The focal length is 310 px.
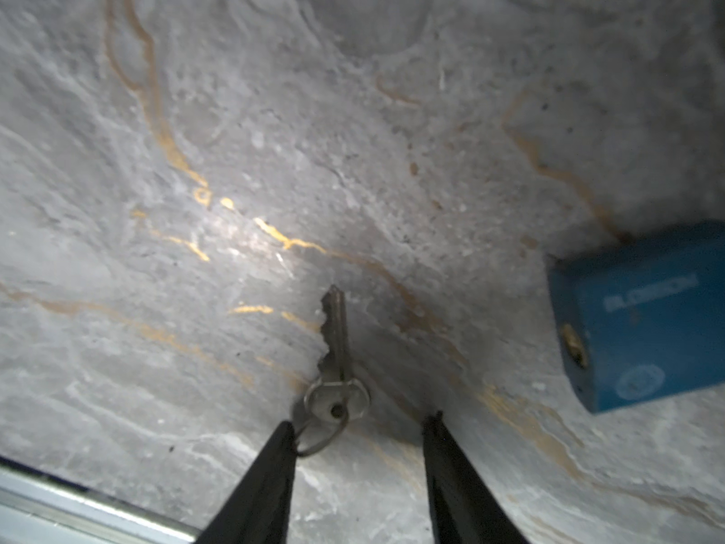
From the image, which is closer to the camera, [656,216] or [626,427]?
[656,216]

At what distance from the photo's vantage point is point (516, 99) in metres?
0.065

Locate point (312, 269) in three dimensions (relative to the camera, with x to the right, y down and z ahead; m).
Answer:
(-0.013, -0.001, 0.081)

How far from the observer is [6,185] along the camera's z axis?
7.7 centimetres

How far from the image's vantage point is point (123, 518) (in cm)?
11.9

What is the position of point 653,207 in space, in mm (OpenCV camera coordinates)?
(68, -14, 71)

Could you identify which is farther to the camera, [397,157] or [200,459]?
[200,459]

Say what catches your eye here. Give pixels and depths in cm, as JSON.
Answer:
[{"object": "grey marbled worktop", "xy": [129, 141], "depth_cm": 7.2}, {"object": "blue padlock", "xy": [661, 315], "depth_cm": 6.5}, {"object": "small silver key", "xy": [337, 348], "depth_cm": 8.9}]

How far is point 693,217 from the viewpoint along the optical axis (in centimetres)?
7.1

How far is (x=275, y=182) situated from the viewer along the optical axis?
74 millimetres

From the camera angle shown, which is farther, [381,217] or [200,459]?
[200,459]

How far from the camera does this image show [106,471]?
11.2cm

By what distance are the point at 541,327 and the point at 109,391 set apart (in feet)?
0.438

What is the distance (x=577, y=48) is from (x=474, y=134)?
0.079 ft

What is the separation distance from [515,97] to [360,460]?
0.107 metres

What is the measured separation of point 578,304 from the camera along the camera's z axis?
0.066m

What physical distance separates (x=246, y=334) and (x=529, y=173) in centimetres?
8.4

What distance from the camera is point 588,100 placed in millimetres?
64
